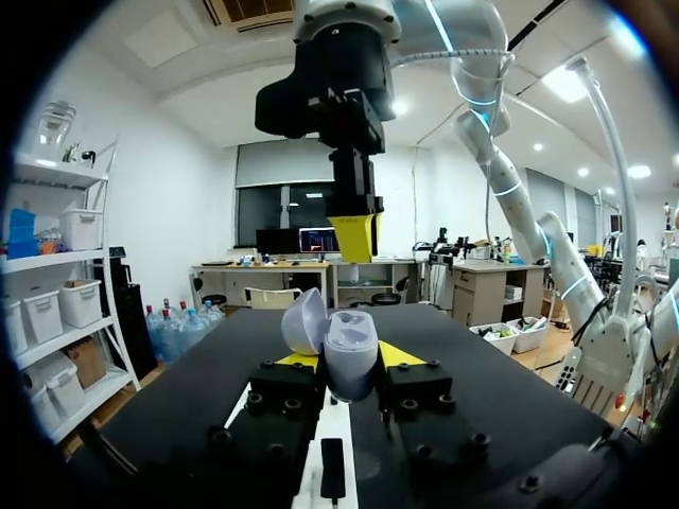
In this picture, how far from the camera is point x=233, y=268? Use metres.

2.176 m.

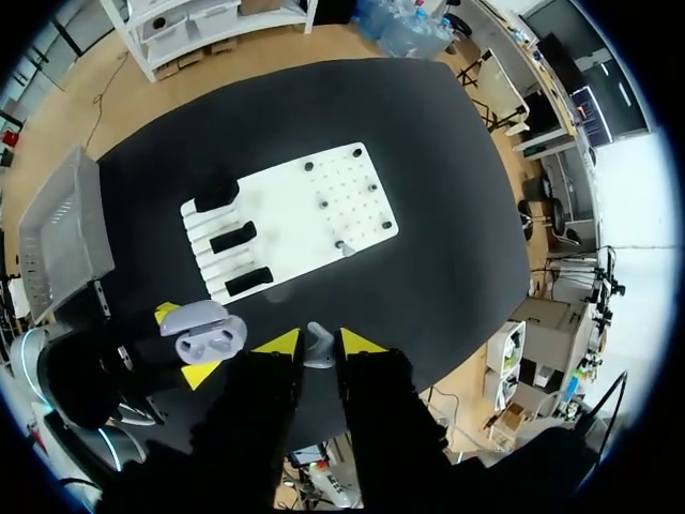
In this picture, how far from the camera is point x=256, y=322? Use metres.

0.306 m.

